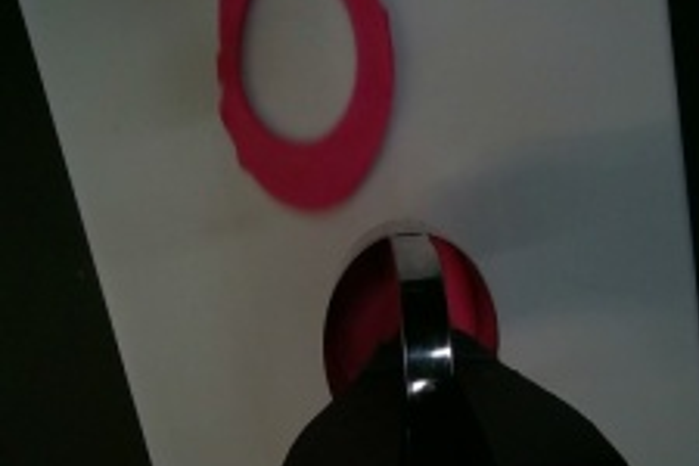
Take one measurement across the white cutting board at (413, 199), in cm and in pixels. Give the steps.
Actual size ≈ 27.1 cm
Opposite edges: (90, 235), (680, 171)
Apparent size = √((680 − 90)² + (235 − 171)²) = 593 px
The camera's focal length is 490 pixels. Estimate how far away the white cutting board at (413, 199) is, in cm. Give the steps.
Distance = focal length × actual size ÷ apparent size = 490 × 27.1 ÷ 593 = 22.4 cm
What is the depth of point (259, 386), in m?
0.239
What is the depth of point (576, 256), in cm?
20.9
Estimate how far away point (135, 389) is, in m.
0.249
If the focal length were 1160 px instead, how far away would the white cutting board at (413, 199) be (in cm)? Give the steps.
Distance = focal length × actual size ÷ apparent size = 1160 × 27.1 ÷ 593 = 53.0 cm
